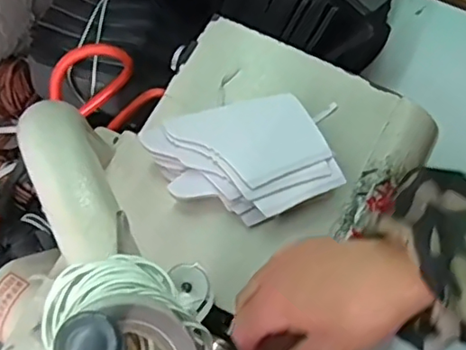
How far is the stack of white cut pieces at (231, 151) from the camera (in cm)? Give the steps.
Endpoints: (170, 194), (317, 125)
Physical size ≈ 12.4 cm
Size in pixels = √((317 − 170)² + (194 − 125)²) = 162 px
Focal length ≈ 570 px
Depth = focal length × physical size / size in pixels = 570 × 12.4 / 162 = 43.6 cm
